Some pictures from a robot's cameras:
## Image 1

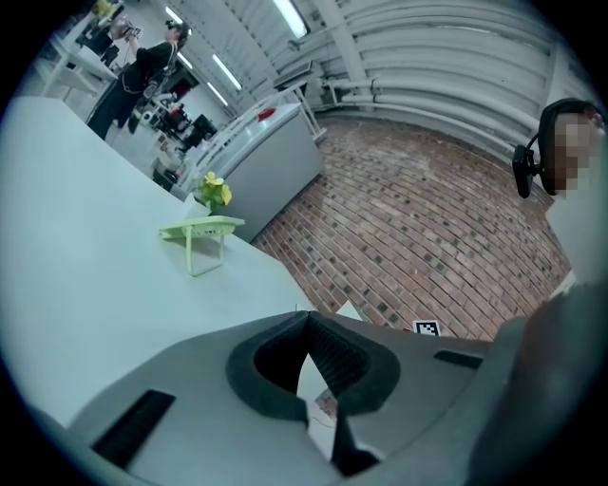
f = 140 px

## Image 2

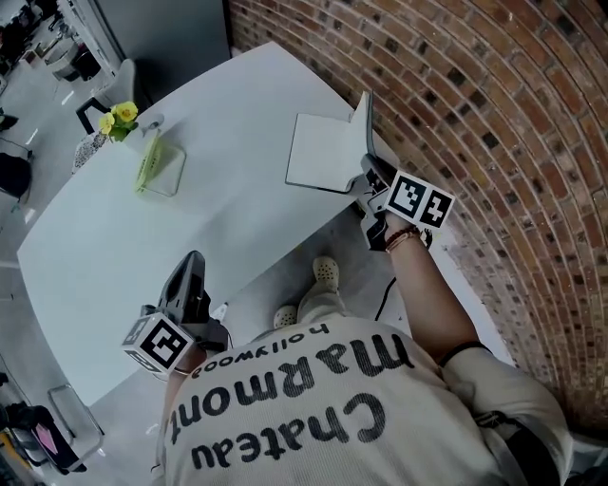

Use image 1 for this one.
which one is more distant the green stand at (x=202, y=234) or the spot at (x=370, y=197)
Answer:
spot at (x=370, y=197)
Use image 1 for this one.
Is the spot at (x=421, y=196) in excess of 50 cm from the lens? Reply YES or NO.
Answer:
YES
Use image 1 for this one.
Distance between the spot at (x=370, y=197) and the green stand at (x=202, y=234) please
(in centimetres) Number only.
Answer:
99.8
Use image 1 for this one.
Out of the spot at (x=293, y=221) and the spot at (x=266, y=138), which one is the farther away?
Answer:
spot at (x=293, y=221)
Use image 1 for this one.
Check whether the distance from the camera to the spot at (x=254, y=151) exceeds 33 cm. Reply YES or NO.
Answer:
YES
